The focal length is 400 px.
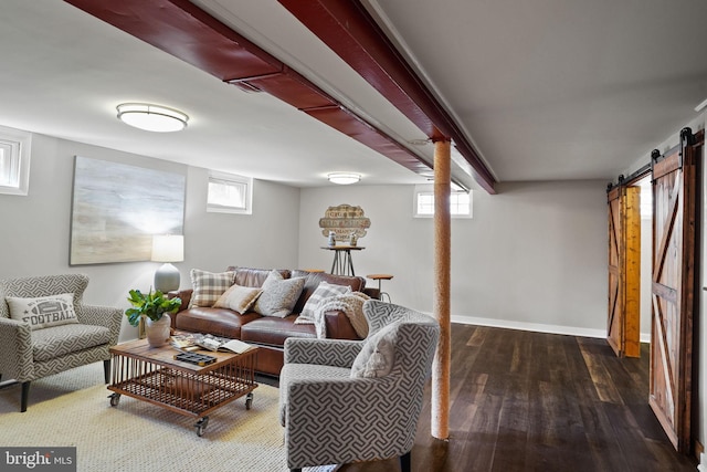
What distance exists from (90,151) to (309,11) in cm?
402

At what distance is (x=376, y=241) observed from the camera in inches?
281

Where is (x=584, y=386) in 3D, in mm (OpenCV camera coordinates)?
(2164, 1405, 3732)

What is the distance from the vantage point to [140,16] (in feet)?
4.45

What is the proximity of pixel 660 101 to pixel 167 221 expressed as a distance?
5.08m

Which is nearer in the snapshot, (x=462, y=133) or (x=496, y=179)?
(x=462, y=133)

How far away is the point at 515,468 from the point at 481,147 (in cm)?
268

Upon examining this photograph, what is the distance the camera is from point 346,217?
737cm

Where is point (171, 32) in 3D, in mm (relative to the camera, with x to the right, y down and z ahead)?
(-673, -752, 1478)

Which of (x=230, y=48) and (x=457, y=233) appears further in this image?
(x=457, y=233)

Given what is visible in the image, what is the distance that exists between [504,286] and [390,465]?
4.46 metres

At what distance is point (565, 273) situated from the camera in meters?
5.90

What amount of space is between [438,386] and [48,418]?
275cm

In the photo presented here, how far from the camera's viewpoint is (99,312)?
12.0 feet

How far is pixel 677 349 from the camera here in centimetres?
265

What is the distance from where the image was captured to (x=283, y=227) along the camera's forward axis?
733 centimetres

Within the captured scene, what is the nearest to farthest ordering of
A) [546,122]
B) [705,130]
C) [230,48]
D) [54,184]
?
[230,48]
[705,130]
[546,122]
[54,184]

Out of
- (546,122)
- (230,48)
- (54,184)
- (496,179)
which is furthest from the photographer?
(496,179)

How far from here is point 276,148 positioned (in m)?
4.24

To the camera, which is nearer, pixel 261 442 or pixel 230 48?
pixel 230 48

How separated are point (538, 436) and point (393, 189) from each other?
15.9 ft

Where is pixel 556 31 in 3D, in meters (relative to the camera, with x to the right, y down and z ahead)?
(0.84, -0.84, 1.65)

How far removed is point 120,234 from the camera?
180 inches
